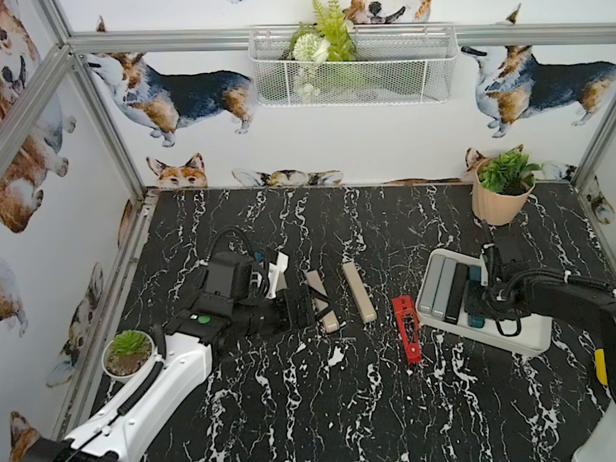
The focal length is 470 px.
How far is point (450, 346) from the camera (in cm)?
95.1
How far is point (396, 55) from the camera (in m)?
0.957
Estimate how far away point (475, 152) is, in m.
1.212
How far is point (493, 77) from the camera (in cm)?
105.2
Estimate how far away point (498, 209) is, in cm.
109.4
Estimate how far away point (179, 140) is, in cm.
115.9
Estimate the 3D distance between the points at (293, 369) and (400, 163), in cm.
59.9
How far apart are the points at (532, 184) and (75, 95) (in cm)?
103.6
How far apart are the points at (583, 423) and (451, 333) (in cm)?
28.0
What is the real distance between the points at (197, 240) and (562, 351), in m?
0.851
